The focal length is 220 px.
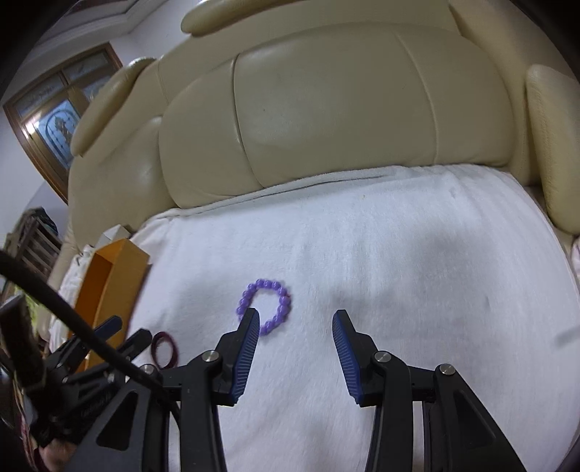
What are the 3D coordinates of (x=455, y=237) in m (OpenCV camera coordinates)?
(0.164, -0.018, 0.182)

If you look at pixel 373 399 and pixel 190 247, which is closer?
pixel 373 399

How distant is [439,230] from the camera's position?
195 millimetres

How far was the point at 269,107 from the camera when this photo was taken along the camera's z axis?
0.263 metres

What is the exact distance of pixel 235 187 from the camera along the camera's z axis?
1.113ft

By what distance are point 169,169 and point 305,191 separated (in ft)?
1.001

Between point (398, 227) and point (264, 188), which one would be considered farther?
point (264, 188)

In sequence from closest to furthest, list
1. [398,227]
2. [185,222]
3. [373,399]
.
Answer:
[373,399] < [398,227] < [185,222]

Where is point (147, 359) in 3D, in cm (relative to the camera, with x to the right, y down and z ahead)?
(-19.1, 13.5, 22.1)

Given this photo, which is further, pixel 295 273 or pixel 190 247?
pixel 190 247

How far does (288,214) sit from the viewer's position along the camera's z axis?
0.284 meters

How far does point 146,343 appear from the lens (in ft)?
0.562

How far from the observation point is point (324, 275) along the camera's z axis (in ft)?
0.702

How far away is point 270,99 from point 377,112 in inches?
5.88

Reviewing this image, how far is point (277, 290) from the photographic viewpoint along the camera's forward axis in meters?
0.215

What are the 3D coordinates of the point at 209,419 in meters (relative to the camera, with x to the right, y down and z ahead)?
(-0.024, 0.046, 0.047)

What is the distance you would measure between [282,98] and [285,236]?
0.642 ft

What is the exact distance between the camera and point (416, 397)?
0.206 feet

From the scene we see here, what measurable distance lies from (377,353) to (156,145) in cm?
56.4

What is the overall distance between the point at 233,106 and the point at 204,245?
0.219 meters

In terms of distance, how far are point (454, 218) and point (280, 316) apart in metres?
0.209

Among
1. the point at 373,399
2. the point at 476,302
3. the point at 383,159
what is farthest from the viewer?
the point at 383,159

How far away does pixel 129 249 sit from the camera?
0.298 meters
